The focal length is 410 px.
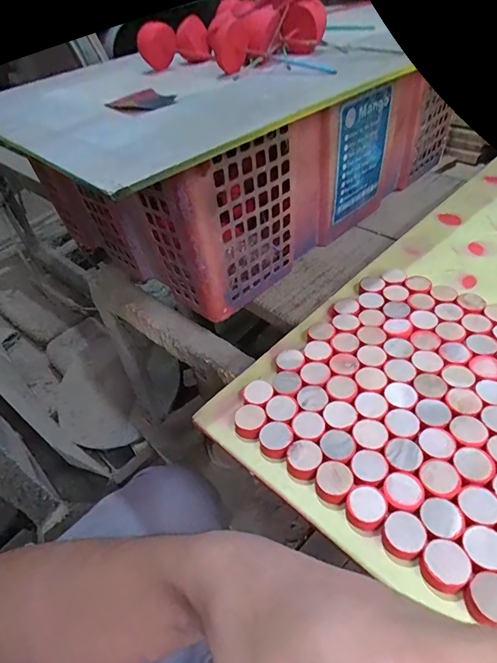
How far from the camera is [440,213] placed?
1.531 ft

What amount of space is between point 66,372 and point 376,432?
3.309 feet

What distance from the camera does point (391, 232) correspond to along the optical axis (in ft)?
1.571

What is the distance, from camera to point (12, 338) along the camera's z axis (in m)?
1.313

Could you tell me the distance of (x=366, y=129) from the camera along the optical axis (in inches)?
15.90

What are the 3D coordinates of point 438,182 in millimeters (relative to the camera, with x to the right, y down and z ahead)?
(252, -196, 544)

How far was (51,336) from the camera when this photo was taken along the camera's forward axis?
4.105 ft

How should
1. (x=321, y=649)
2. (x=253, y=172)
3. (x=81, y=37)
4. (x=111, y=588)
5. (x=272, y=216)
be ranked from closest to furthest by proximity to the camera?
(x=321, y=649) < (x=111, y=588) < (x=253, y=172) < (x=272, y=216) < (x=81, y=37)

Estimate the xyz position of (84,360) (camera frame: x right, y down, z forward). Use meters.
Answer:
(-0.439, 0.078, 1.100)

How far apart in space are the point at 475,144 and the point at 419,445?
53.04 inches

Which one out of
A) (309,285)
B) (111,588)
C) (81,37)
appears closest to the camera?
(111,588)

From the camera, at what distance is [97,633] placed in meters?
0.201

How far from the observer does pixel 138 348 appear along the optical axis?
105.9cm

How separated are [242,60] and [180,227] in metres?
0.183

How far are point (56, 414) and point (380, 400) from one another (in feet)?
3.124

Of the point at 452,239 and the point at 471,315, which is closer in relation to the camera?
the point at 471,315

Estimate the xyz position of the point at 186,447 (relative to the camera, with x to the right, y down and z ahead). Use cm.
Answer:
(-9.8, 18.5, 65.2)

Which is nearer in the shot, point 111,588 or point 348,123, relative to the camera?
point 111,588

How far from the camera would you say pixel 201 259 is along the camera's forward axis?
33.4cm

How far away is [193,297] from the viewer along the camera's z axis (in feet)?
1.282

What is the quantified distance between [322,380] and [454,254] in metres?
0.218

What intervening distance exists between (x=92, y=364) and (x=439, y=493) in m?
0.984

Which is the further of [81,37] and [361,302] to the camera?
[81,37]
